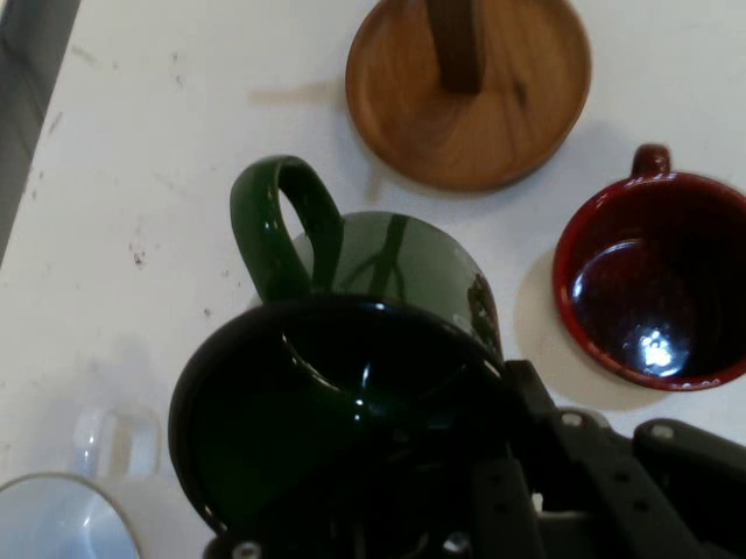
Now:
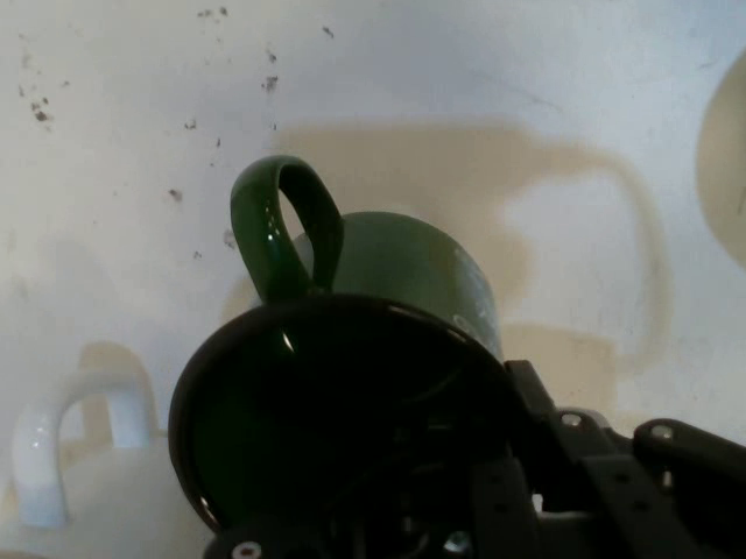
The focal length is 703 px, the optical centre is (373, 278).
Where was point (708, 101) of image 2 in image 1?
[518, 281]
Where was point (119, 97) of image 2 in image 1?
[187, 254]
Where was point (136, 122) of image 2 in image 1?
[193, 269]
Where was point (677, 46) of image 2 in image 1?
[502, 250]
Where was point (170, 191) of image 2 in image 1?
[204, 310]
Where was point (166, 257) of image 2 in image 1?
[191, 351]
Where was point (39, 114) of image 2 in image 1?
[137, 261]
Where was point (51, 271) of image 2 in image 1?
[118, 355]
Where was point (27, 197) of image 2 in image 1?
[116, 308]
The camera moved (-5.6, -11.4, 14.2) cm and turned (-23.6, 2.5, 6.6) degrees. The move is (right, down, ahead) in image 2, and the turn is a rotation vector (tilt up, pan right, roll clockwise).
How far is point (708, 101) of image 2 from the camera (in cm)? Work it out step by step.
Match in image 1: (518, 281)
Lens distortion: small
Corrected for the turn = (518, 281) rotated by (23.6, -2.5, -6.6) degrees = (479, -41)
Parallax in x = 479 - 708 = -229 px
Pixels from centre = 479 - 373 = 106 px
Depth = (focal length * move right - pixels from centre * move ahead) / parallax = (703 * (-5.6) - 106 * 14.2) / (-229) = (-3936.8 - 1505.2) / (-229) = -5442 / (-229) = 23.8 cm
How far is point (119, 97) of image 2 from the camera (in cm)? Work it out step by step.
Match in image 1: (187, 254)
Lens distortion: small
Corrected for the turn = (187, 254) rotated by (23.6, -2.5, -6.6) degrees = (113, -32)
Parallax in y = -32 - 97 = -129 px
Pixels from centre = -32 - 278 = -310 px
Depth = (focal length * move down - pixels from centre * move ahead) / parallax = (703 * (-11.4) - (-310) * 14.2) / (-129) = (-8014.2 - (-4402)) / (-129) = -3612.2 / (-129) = 28.0 cm
